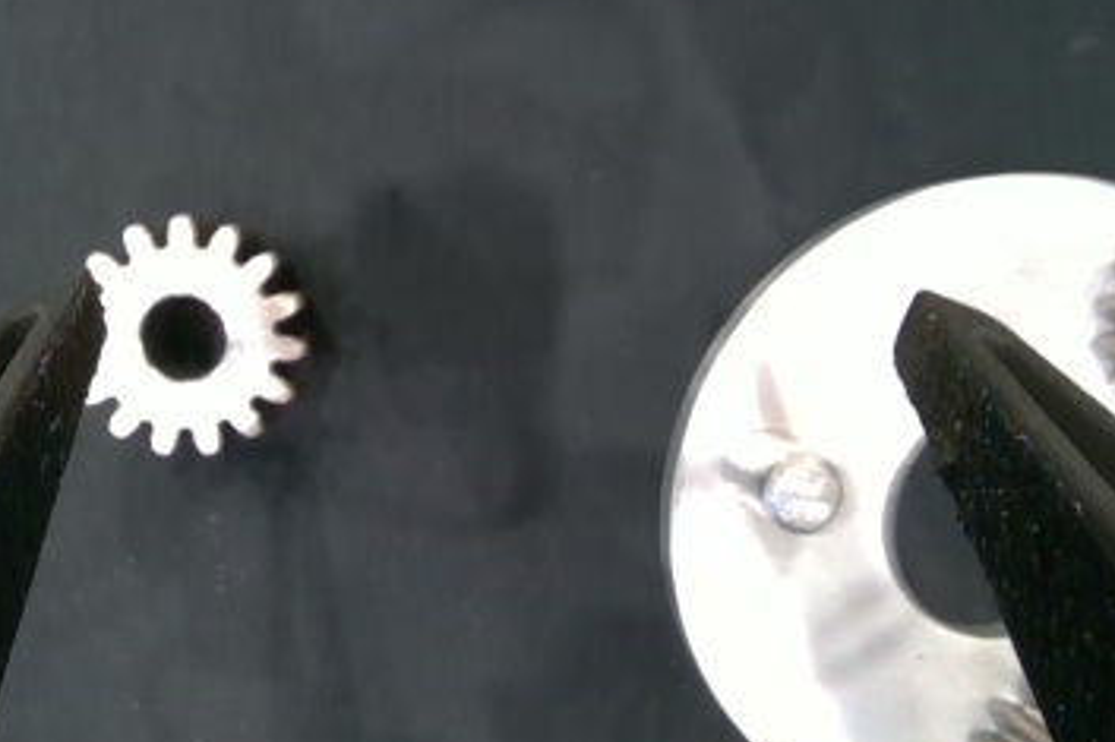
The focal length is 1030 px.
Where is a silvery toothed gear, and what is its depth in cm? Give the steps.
Pixel: (197, 345)
Endpoints: (193, 225), (199, 449)
Size in the image = sqrt((199 - 193)**2 + (449 - 225)**2) = 224 px
Physical size ~ 4.1 cm
Depth = focal length * physical size / size in the image = 1030 * 4.1 / 224 = 18.9 cm
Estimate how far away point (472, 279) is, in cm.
20.6
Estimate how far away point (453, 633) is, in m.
0.214
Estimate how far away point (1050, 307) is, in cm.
20.5
